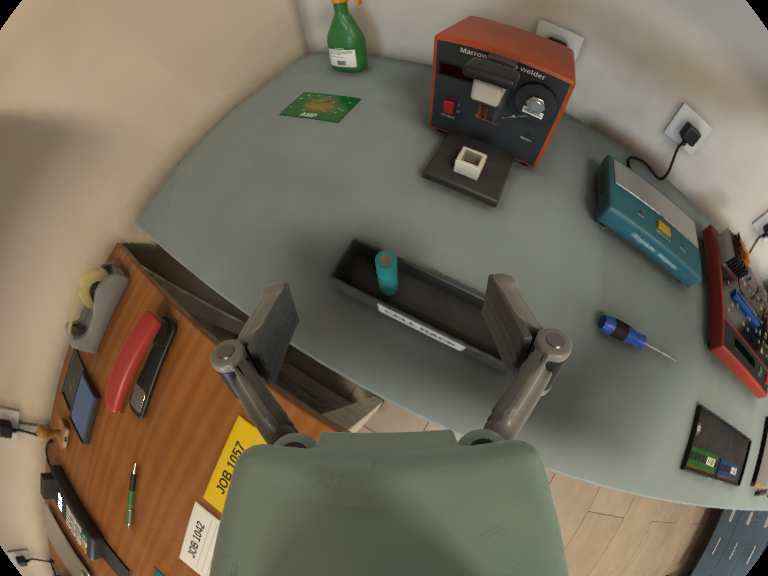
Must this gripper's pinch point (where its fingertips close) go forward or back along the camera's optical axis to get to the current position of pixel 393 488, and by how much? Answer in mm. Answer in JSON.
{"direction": "back", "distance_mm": 93}

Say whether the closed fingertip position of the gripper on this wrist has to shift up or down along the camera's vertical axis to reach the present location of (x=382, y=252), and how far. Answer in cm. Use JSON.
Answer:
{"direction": "up", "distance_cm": 3.4}

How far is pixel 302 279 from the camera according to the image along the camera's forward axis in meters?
0.298

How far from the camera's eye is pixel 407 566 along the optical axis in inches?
1.18

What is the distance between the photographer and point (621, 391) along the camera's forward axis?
0.228 metres

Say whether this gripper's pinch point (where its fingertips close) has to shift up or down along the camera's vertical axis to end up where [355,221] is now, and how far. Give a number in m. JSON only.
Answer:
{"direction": "up", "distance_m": 0.083}

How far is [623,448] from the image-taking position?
7.99 inches

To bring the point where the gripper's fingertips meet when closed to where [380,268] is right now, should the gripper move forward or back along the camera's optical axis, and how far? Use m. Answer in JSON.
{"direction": "forward", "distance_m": 0.087}

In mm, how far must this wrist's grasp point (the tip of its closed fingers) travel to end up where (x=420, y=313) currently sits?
144

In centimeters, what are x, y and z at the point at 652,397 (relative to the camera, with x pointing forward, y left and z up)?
(21.8, -34.4, -14.0)

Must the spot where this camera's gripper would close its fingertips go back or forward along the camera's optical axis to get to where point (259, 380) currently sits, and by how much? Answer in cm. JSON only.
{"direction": "back", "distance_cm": 5.4}

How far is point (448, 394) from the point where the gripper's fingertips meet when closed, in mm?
159

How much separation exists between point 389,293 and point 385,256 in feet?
0.197

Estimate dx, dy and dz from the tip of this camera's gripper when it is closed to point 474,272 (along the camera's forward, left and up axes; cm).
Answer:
(15.4, -9.5, 2.2)

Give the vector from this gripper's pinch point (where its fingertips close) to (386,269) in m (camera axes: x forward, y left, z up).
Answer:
(0.086, 0.000, 0.020)

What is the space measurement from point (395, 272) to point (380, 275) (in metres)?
0.013

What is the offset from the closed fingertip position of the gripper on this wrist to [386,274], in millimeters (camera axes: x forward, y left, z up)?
(95, 0, 16)

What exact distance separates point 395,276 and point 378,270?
0.021 metres

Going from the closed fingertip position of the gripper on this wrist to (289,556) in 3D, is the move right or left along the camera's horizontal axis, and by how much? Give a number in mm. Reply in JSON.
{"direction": "left", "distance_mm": 19}

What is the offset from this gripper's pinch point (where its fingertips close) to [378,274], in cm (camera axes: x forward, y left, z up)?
(10.4, 0.7, 1.6)
